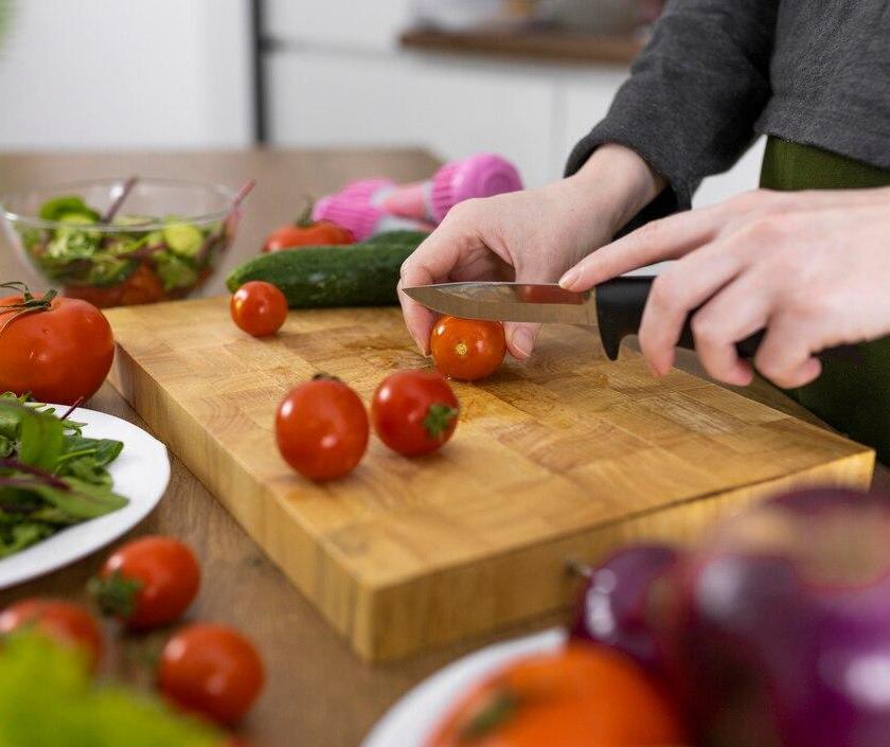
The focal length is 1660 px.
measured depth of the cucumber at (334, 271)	40.8 inches
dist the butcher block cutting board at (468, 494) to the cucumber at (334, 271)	12.5 inches
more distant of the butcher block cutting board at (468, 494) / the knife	the knife
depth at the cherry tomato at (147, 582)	26.6 inches
